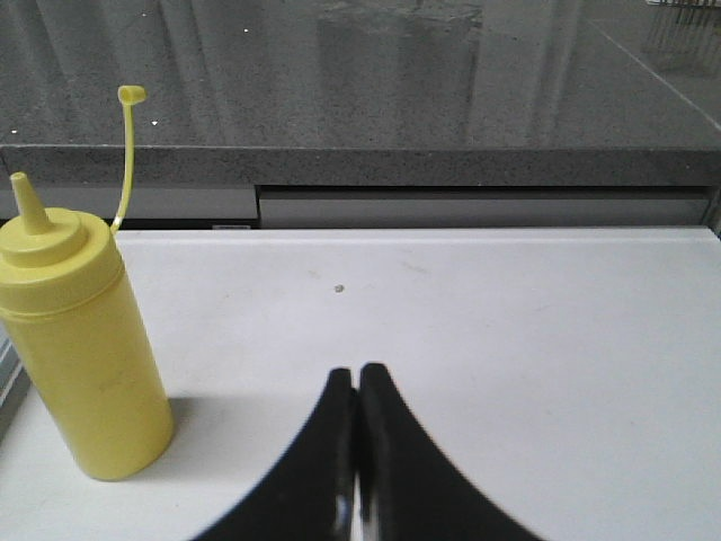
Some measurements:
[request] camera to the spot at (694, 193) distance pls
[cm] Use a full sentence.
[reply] Along the camera's viewing axis, the spot at (694, 193) is 58cm out.
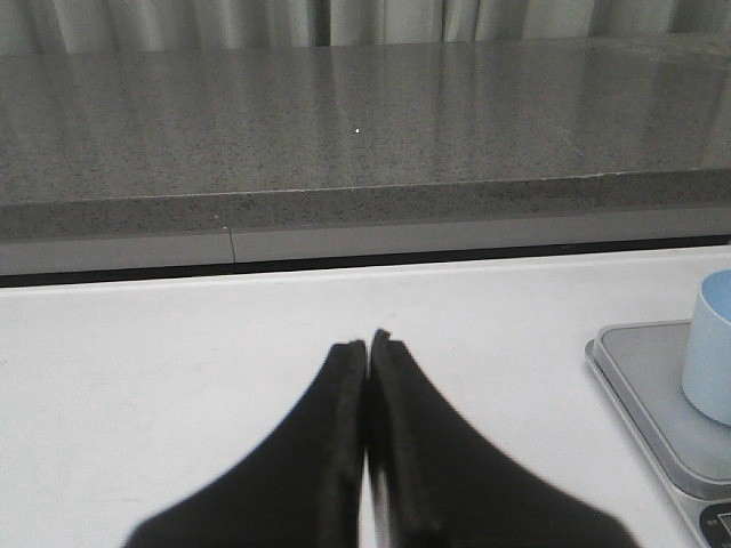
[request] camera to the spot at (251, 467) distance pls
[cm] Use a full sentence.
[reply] Along the camera's viewing axis, the spot at (251, 467) is 7cm out.
